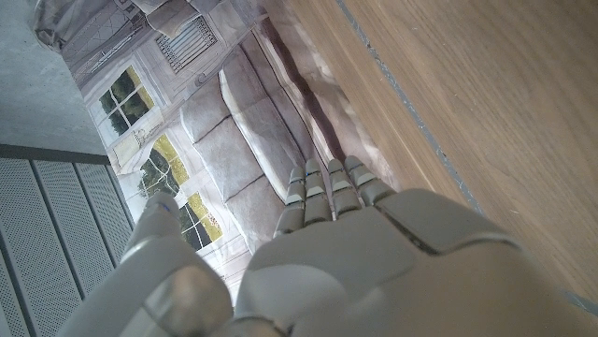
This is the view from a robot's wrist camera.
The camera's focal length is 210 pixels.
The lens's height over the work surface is six inches.
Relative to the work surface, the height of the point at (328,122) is three inches.
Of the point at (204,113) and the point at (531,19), the point at (204,113) is higher.
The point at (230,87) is eleven inches above the work surface.
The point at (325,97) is two inches above the work surface.
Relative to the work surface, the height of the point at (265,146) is ten inches.
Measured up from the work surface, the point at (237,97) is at eleven inches.
